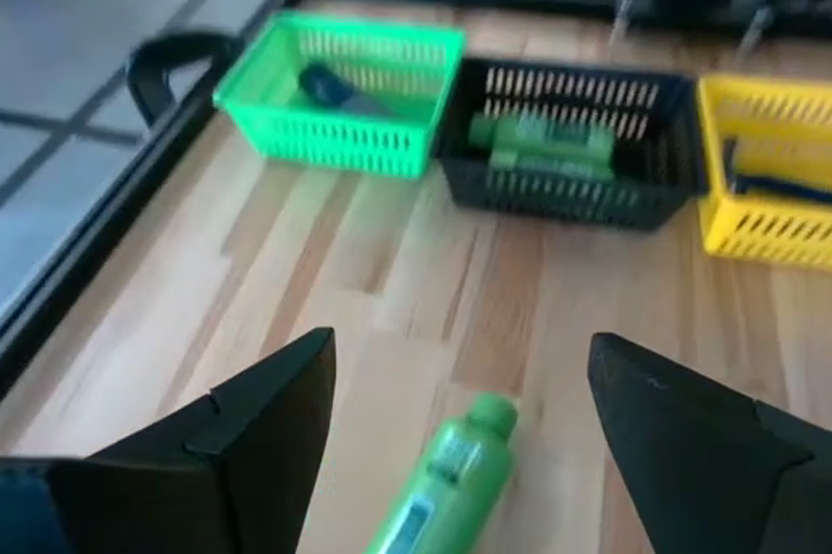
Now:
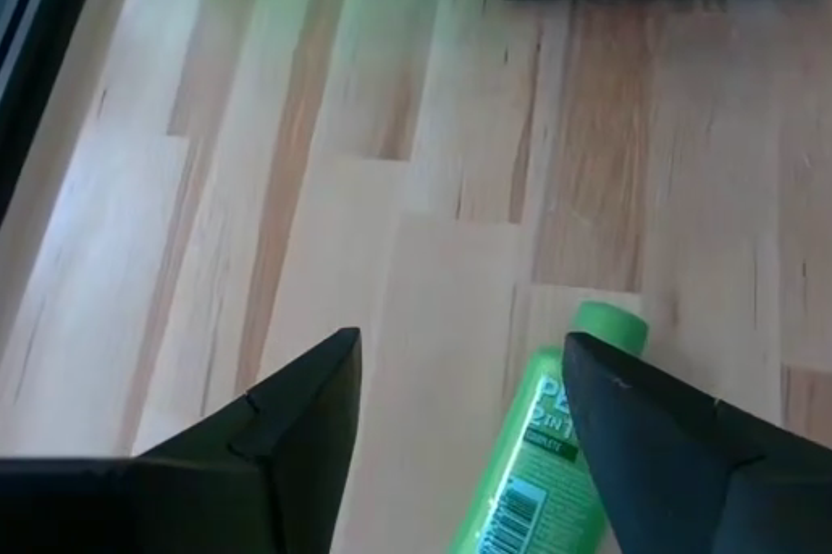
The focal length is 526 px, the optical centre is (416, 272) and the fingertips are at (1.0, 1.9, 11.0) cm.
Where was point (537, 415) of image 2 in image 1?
[437, 458]
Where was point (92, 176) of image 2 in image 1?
[156, 276]
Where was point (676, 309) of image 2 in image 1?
[542, 408]
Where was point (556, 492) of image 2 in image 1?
[440, 508]
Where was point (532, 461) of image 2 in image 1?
[429, 487]
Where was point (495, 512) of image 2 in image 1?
[398, 522]
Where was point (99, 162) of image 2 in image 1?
[164, 266]
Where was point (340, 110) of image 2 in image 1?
[339, 258]
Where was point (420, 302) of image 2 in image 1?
[373, 388]
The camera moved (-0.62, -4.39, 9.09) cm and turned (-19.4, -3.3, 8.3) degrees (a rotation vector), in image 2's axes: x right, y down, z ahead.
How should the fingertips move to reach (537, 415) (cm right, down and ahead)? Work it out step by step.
In image 1: (437, 458)
Lens distortion: small
With the camera's turn undone = (437, 458) rotated by (19.4, 3.3, -8.3) degrees = (478, 267)
Parallax in y = 267 - 415 = -148 px
Pixels from centre = 267 - 272 = -5 px
Depth = (focal length * move down - pixels from centre * move ahead) / parallax = (526 * (-4.39) - (-5) * 9.09) / (-148) = (-2309.14 - (-45.45)) / (-148) = -2263.69 / (-148) = 15.3 cm
Right of the camera = (x - centre x) * depth / focal length = (537 - 416) * 15.3 / 526 = 3.5 cm
Down from the camera = (y - centre y) * depth / focal length = (415 - 272) * 15.3 / 526 = 4.2 cm
From the fingertips = (right, down, depth) - fingertips = (3.5, 4.2, 15.3) - (1.0, 1.9, 11.0) = (2.5, 2.3, 4.3) cm
Would the fingertips close on that exact spot? no
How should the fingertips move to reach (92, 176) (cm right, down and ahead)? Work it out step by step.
In image 1: (156, 276)
Lens distortion: small
With the camera's turn undone = (156, 276) rotated by (19.4, 3.3, -8.3) degrees = (173, 132)
Parallax in x = 173 - 92 = 81 px
Pixels from centre = 173 - 416 = -243 px
Depth = (focal length * move right - pixels from centre * move ahead) / parallax = (526 * (-0.62) - (-243) * 9.09) / 81 = (-326.12 - (-2208.87)) / 81 = 1882.75 / 81 = 23.2 cm
Right of the camera ≈ -14.5 cm
Down from the camera ≈ -4.3 cm
From the fingertips = (right, down, depth) - fingertips = (-14.5, -4.3, 23.2) - (1.0, 1.9, 11.0) = (-15.5, -6.2, 12.2) cm
Would the fingertips close on that exact spot? no
